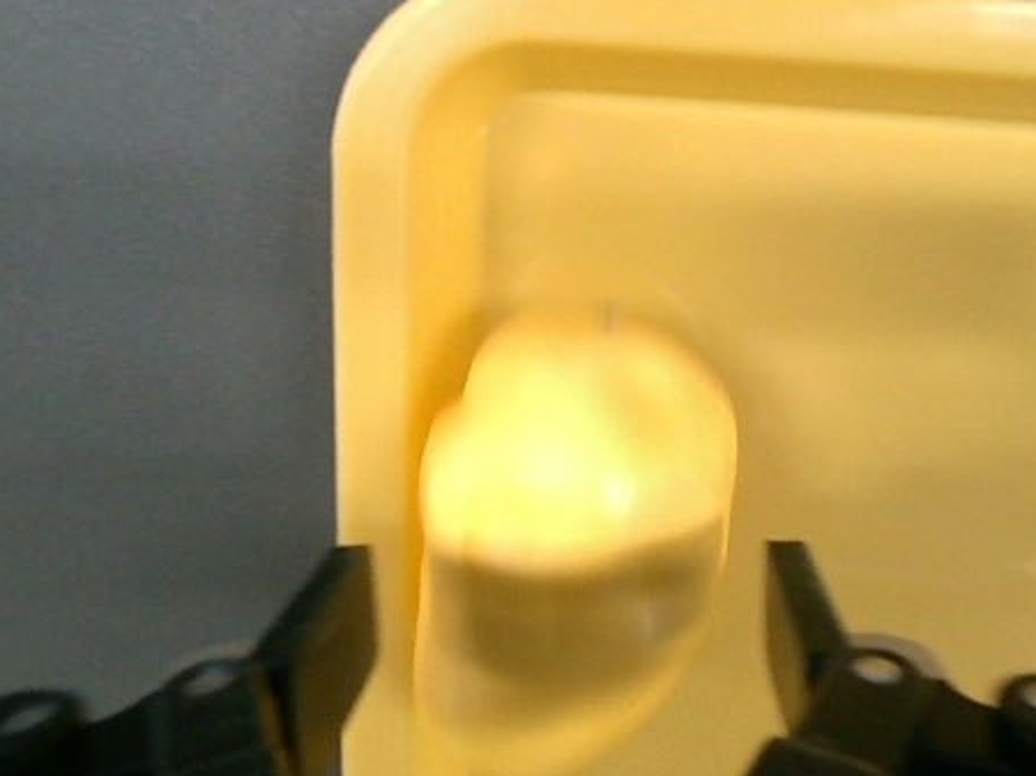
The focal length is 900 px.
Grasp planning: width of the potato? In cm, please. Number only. 5.8
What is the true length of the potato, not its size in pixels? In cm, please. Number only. 9.0
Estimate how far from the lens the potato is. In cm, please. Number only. 16.0
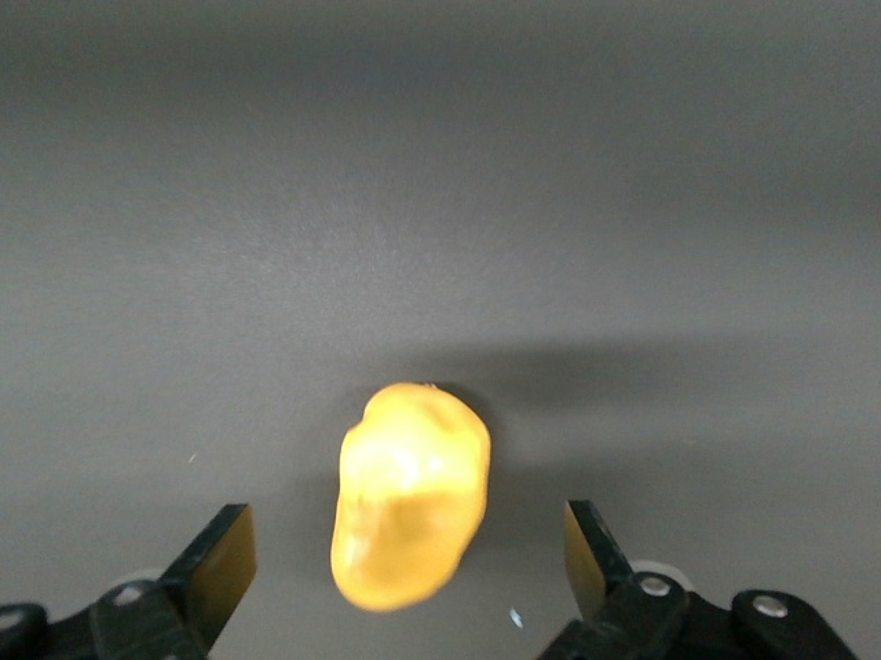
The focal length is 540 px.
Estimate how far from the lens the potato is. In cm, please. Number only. 19.9
